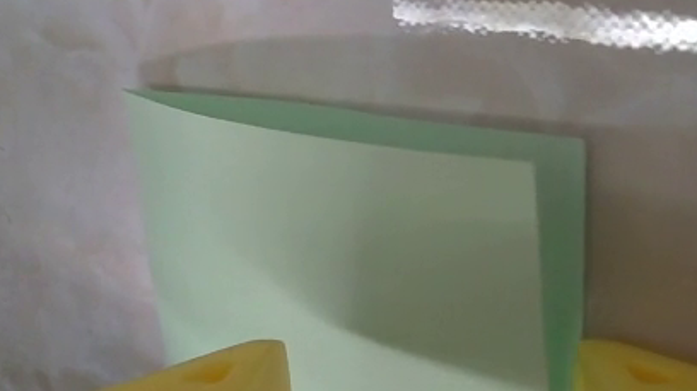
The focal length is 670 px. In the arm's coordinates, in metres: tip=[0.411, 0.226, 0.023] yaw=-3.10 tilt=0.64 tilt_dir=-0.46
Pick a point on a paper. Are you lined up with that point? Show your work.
Paper: at (405, 248)
Spot straight below the gripper: (468, 342)
Gap right in the picture: about -0.011 m
Gap up in the picture: about 0.012 m
Picture right, in the arm's axes = (cos(yaw), sin(yaw)) = (cos(-3.10), sin(-3.10)) = (-0.999, -0.042)
Picture up, in the arm's axes = (-sin(yaw), cos(yaw)) = (0.042, -0.999)
Move = gap right * picture right + gap up * picture up = -0.011 * (-0.999, -0.042) + 0.012 * (0.042, -0.999) = (0.011, -0.012) m
New position = tip + move = (0.411, 0.226) + (0.011, -0.012) = (0.422, 0.214) m
Length of the move = sqrt(0.011^2 + (-0.012)^2) = 0.016 m
Lined up (within 0.02 m)? 0.016 < 0.02, so yes
